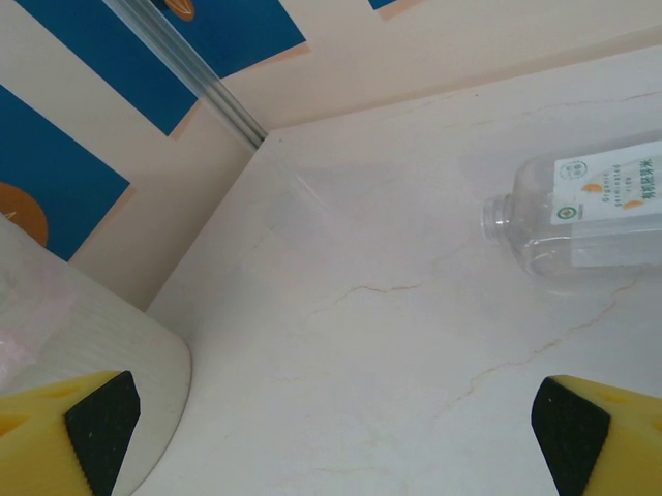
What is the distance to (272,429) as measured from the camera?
366 mm

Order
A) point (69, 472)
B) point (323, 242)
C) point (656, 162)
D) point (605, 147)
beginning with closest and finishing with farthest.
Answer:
point (69, 472)
point (656, 162)
point (605, 147)
point (323, 242)

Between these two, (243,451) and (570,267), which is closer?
(570,267)

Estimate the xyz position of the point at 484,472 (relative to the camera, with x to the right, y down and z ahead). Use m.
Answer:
(0.096, 0.139, 0.249)

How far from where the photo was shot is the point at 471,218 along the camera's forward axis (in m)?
0.37

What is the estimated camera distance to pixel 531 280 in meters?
0.30

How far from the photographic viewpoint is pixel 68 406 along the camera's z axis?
2.88 inches

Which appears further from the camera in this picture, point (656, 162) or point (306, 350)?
point (306, 350)

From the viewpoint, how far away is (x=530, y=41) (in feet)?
1.38

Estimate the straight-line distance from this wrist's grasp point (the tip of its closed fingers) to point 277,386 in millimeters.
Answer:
318

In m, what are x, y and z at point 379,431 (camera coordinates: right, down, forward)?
(0.038, 0.138, 0.305)

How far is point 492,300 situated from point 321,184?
31.5 cm

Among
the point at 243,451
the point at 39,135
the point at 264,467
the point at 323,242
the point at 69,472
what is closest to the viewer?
the point at 69,472

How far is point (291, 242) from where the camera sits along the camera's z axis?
1.725ft

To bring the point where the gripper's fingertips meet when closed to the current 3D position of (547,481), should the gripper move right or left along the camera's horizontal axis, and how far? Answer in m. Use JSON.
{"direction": "right", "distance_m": 0.123}

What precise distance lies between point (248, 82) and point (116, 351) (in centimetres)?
50.5

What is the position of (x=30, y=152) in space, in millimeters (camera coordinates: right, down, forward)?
(-436, -140, 588)

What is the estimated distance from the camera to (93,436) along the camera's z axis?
0.08 meters

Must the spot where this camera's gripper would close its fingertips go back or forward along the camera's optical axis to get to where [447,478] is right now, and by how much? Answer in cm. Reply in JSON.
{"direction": "forward", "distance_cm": 16.5}

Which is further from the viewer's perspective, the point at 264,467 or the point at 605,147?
the point at 264,467

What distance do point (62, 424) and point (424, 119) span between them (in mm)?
509

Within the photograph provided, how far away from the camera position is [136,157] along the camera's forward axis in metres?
0.69

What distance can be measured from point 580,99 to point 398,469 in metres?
0.36

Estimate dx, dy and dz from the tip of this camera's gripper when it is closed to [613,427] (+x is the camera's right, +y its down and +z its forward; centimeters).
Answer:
(4.7, -0.3, -2.5)

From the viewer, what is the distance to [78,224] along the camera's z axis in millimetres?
637

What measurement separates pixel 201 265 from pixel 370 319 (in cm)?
35.8

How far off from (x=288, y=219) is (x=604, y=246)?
0.39m
